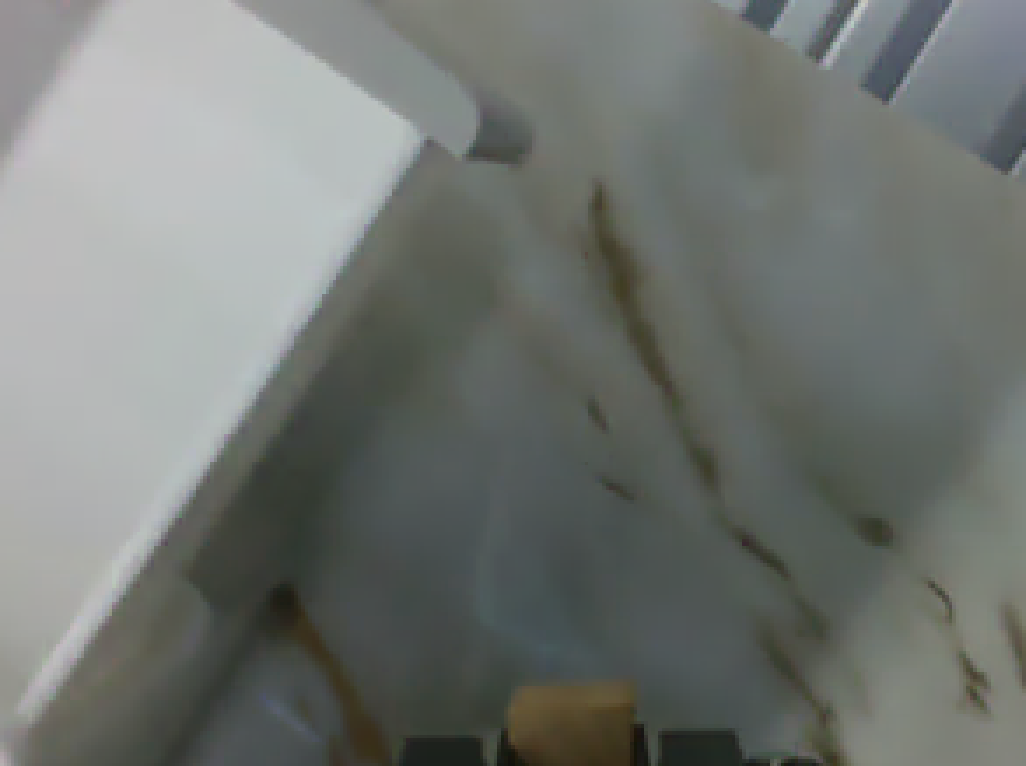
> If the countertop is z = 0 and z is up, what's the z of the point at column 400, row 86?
Its height is 18.5 cm.
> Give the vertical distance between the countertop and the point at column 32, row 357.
It's 10.7 cm up.
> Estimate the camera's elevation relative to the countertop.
The camera is at 46.1 cm.
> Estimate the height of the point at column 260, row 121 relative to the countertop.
Its height is 10.8 cm.
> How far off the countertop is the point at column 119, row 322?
Its height is 10.8 cm.
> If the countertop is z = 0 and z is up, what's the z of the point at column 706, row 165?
Its height is 0.0 cm.
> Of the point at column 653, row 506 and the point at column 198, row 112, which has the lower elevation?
The point at column 653, row 506 is lower.
